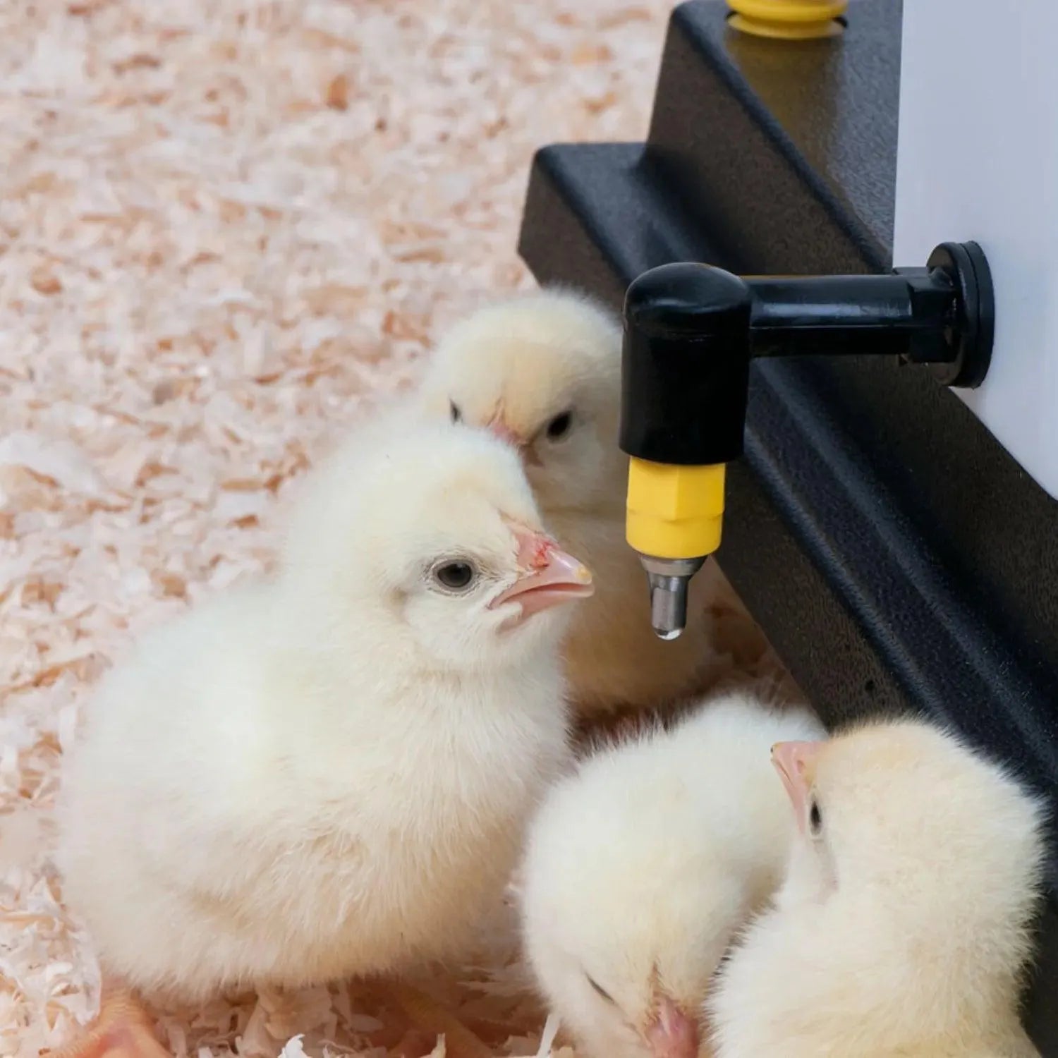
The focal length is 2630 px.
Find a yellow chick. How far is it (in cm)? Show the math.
Pixel: (573, 480)
Opposite edges: (503, 302), (661, 702)
Apparent span = √((661 - 503)² + (702 - 302)²) = 430 px
Physical span ≈ 7.1 cm
Depth = focal length × physical span / apparent span = 2630 × 7.1 / 430 = 43.4 cm
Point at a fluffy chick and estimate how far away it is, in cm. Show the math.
Pixel: (332, 732)
Opposite edges: (133, 982), (527, 487)
Apparent span = √((527 - 133)² + (982 - 487)²) = 633 px
Physical span ≈ 9.0 cm
Depth = focal length × physical span / apparent span = 2630 × 9.0 / 633 = 37.4 cm
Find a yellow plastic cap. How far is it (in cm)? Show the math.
Pixel: (674, 509)
Opposite edges: (628, 494), (721, 524)
Apparent span = √((721 - 628)² + (524 - 494)²) = 98 px
Physical span ≈ 1.3 cm
Depth = focal length × physical span / apparent span = 2630 × 1.3 / 98 = 34.9 cm
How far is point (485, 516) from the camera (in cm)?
36.7
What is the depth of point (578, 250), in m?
0.478
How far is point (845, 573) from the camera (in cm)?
38.0
